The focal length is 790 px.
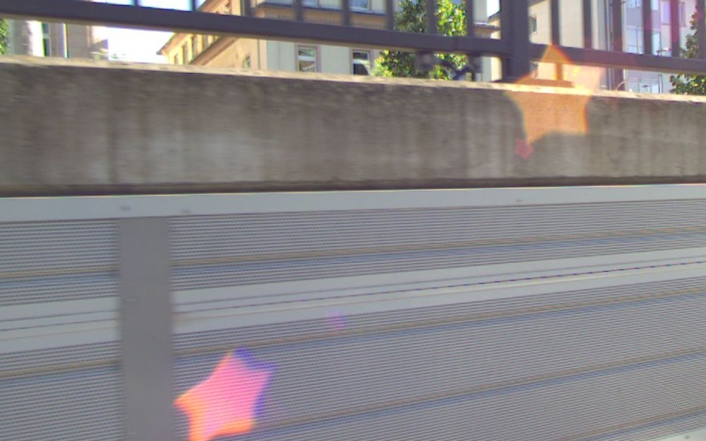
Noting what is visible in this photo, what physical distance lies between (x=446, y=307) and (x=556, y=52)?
2.75 ft

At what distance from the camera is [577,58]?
2.31 m

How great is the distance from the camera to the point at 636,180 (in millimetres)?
2245

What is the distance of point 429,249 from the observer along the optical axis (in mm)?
1875

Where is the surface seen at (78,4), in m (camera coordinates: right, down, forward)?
(-0.57, -0.44, 1.73)

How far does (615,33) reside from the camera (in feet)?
7.57

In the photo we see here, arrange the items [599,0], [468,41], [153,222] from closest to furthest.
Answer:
[153,222] < [468,41] < [599,0]

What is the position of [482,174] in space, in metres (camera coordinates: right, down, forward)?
(0.33, -0.11, 1.99)

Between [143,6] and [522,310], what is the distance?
1122mm

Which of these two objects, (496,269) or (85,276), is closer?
(85,276)

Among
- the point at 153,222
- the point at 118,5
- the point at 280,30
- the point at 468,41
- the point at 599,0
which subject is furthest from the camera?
the point at 599,0

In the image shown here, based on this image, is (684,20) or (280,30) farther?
(684,20)

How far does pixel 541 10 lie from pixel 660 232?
0.71 meters

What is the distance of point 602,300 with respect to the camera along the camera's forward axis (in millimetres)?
2107

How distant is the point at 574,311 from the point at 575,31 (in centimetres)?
78

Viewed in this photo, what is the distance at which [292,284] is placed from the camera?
167cm

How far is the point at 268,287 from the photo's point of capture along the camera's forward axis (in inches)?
64.4

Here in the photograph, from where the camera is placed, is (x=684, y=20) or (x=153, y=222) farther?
(x=684, y=20)

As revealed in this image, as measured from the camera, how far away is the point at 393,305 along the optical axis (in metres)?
1.83

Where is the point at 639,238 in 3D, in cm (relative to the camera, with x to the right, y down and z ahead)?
(81, 5, 216)

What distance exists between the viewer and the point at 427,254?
1859mm

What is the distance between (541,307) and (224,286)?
86 centimetres

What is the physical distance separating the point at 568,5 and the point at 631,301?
2.89 ft
